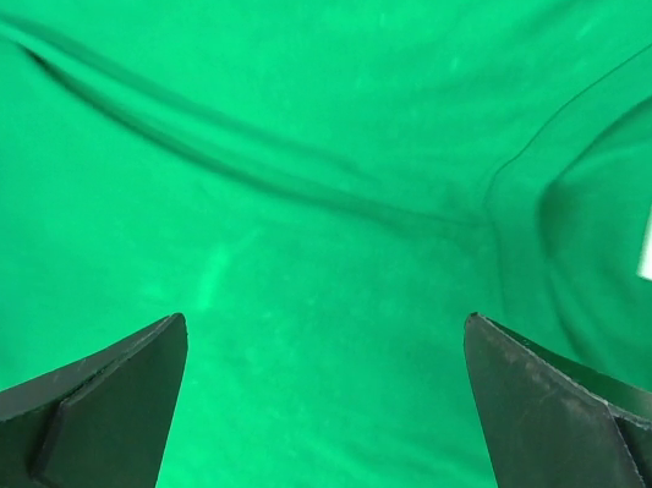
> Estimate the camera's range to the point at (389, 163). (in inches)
8.9 in
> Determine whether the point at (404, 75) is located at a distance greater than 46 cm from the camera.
no
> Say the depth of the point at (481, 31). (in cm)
20.8 cm
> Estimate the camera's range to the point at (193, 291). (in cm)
27.9 cm
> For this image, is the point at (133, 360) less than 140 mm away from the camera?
yes
